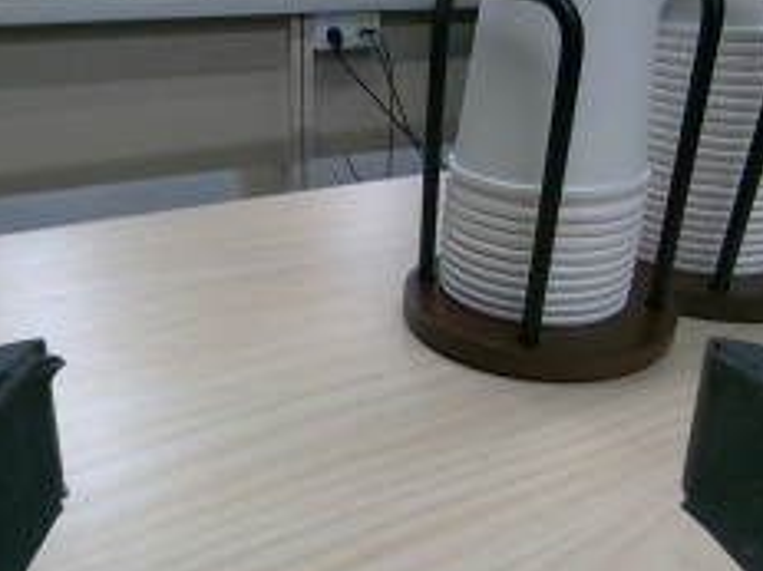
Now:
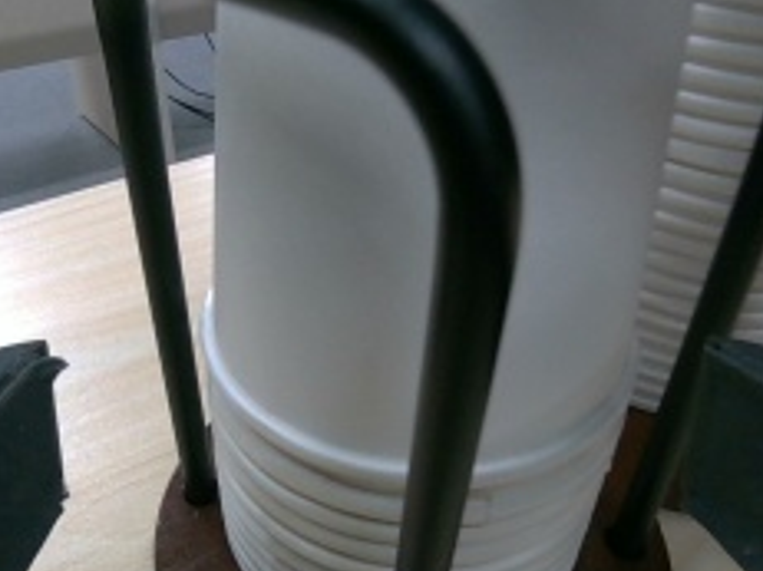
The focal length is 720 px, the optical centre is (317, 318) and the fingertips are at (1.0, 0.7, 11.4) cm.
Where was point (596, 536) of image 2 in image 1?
[637, 304]
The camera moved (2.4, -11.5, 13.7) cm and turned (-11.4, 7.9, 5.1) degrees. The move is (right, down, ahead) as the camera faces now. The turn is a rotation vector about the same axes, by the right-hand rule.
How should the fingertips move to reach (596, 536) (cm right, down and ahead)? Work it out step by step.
In image 1: (637, 304)
Lens distortion: small
With the camera's turn undone = (637, 304) rotated by (11.4, -7.9, -5.1) degrees = (522, 139)
Disparity in y = 139 - 536 = -397 px
Pixels from centre = 139 - 318 = -179 px
Depth = (focal length · move down - pixels from centre · move ahead) / disparity = (720 · (-11.5) - (-179) · 13.7) / (-397) = (-8280 - (-2452.3)) / (-397) = -5827.7 / (-397) = 14.7 cm
Right of the camera = (x - centre x) · depth / focal length = (596 - 317) · 14.7 / 720 = 5.7 cm
Down from the camera = (y - centre y) · depth / focal length = (536 - 318) · 14.7 / 720 = 4.5 cm
Offset = (right, down, depth) - fingertips = (5.7, 4.5, 14.7) - (1.0, 0.7, 11.4) = (4.7, 3.8, 3.3) cm
Between the fingers? no
